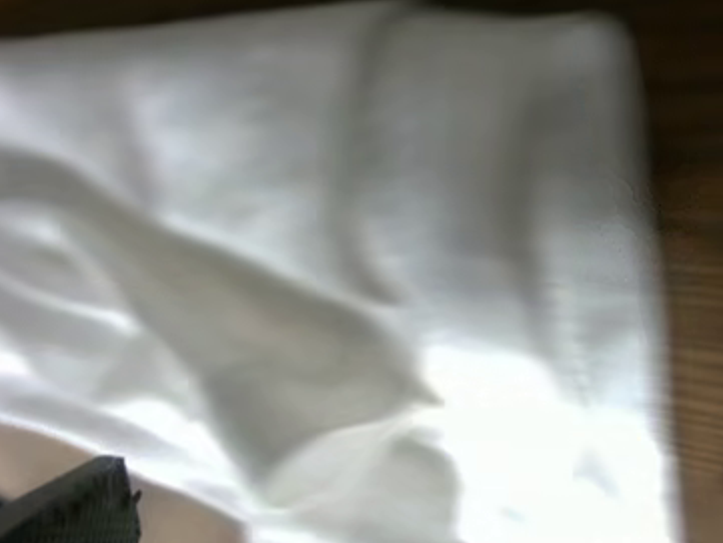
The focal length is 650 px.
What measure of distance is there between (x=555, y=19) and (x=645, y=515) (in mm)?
86

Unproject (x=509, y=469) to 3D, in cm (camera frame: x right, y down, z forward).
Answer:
(2.8, 3.7, 12.0)

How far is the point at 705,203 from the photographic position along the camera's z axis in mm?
76

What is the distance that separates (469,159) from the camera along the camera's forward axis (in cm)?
8.9

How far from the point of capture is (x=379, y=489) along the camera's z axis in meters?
0.14

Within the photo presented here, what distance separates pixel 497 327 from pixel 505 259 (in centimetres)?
1.2

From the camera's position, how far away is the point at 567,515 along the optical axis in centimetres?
12.1

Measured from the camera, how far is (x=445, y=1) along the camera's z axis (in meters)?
0.08

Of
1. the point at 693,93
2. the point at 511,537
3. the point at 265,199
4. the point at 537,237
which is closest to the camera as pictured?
the point at 693,93

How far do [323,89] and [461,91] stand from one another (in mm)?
22

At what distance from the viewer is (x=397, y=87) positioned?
91mm

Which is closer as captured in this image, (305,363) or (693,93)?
(693,93)

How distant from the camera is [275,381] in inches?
5.25

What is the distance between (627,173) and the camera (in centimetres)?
8.0

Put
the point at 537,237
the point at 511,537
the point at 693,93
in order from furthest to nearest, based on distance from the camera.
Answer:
the point at 511,537, the point at 537,237, the point at 693,93

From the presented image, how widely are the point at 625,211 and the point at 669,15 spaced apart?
0.083ft

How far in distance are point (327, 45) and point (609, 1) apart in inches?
1.61

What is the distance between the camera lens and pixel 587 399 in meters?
0.10

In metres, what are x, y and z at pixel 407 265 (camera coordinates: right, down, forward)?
(0.008, -0.001, 0.103)

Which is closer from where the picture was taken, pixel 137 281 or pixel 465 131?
pixel 465 131

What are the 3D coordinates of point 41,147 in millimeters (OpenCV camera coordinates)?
(-69, -27, 149)

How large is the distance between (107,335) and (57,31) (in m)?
0.07

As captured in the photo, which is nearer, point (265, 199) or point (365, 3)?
point (365, 3)
